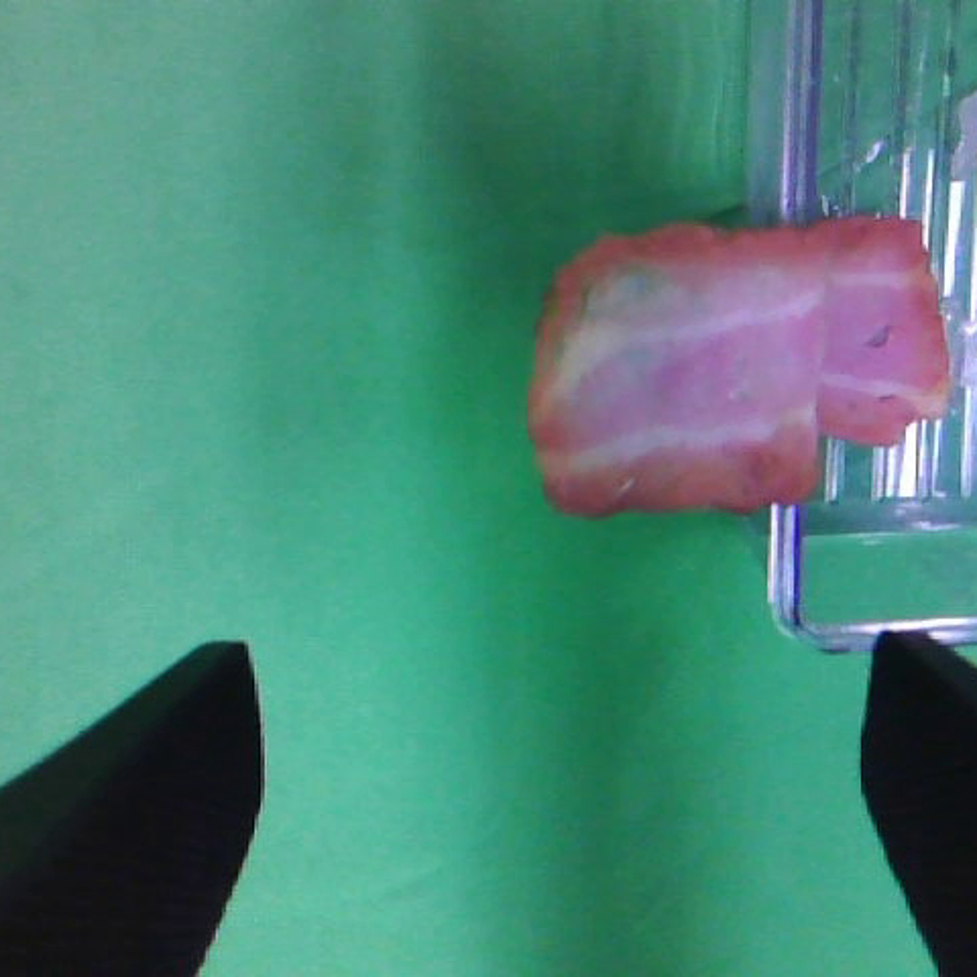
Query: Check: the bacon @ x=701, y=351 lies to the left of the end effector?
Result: no
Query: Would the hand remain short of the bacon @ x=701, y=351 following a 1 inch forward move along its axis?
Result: yes
